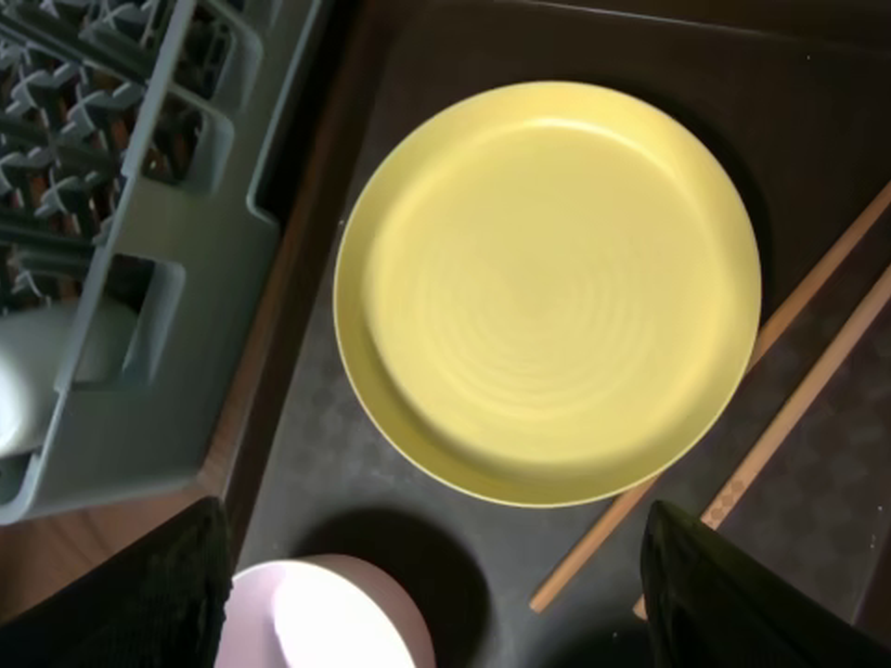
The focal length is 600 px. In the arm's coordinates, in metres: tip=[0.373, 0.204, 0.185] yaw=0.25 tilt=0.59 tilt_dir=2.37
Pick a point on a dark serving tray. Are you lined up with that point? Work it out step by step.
Dark serving tray: pixel (812, 112)
Spot straight below the gripper: (568, 435)
Error right in the picture ≈ 0.100 m
Error up in the picture ≈ 0.136 m
Picture right, in the arm's axes = (cos(yaw), sin(yaw)) = (cos(0.25), sin(0.25)) = (0.969, 0.247)
Picture up, in the arm's axes = (-sin(yaw), cos(yaw)) = (-0.247, 0.969)
Move = error right × picture right + error up × picture up = 0.100 × (0.969, 0.247) + 0.136 × (-0.247, 0.969) = (0.063, 0.156) m
New position = tip + move = (0.373, 0.204) + (0.063, 0.156) = (0.436, 0.360) m
Distance to move = √(0.063² + 0.156²) = 0.168 m
Lined up (within 0.02 m)? 0.168 ≥ 0.02, so no
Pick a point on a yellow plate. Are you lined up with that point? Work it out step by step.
Yellow plate: pixel (548, 269)
Spot straight below the gripper: (568, 435)
Error right in the picture ≈ -0.009 m
Error up in the picture ≈ 0.075 m
Picture right, in the arm's axes = (cos(yaw), sin(yaw)) = (cos(0.25), sin(0.25)) = (0.969, 0.247)
Picture up, in the arm's axes = (-sin(yaw), cos(yaw)) = (-0.247, 0.969)
Move = error right × picture right + error up × picture up = -0.009 × (0.969, 0.247) + 0.075 × (-0.247, 0.969) = (-0.027, 0.070) m
New position = tip + move = (0.373, 0.204) + (-0.027, 0.070) = (0.346, 0.274) m
Distance to move = √((-0.027)² + 0.070²) = 0.075 m
Lined up (within 0.02 m)? 0.075 ≥ 0.02, so no
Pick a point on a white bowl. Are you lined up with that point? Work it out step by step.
White bowl: pixel (320, 611)
Spot straight below the gripper: (568, 435)
Error right in the picture ≈ -0.120 m
Error up in the picture ≈ -0.090 m
Picture right, in the arm's axes = (cos(yaw), sin(yaw)) = (cos(0.25), sin(0.25)) = (0.969, 0.247)
Picture up, in the arm's axes = (-sin(yaw), cos(yaw)) = (-0.247, 0.969)
Move = error right × picture right + error up × picture up = -0.120 × (0.969, 0.247) + (-0.090) × (-0.247, 0.969) = (-0.094, -0.117) m
New position = tip + move = (0.373, 0.204) + (-0.094, -0.117) = (0.279, 0.087) m
Distance to move = √((-0.094)² + (-0.117)²) = 0.150 m
Lined up (within 0.02 m)? 0.150 ≥ 0.02, so no
